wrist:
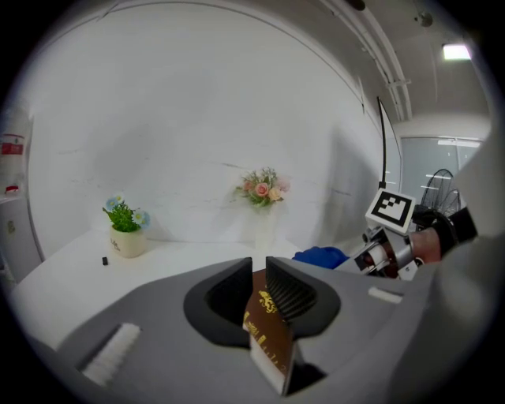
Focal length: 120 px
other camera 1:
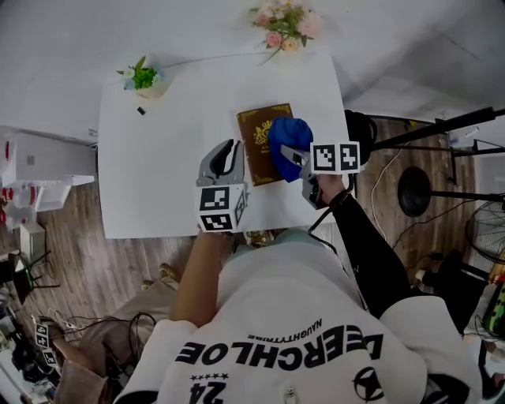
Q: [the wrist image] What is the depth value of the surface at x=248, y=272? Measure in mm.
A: 98 mm.
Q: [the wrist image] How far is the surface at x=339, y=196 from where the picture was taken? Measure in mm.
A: 733 mm.
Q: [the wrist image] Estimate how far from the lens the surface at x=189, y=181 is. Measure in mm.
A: 375 mm.
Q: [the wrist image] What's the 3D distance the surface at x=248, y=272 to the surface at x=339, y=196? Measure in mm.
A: 889 mm.
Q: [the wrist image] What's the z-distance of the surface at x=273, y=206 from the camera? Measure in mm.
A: 420 mm.
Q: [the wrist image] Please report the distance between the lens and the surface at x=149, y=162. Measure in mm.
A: 311 mm.
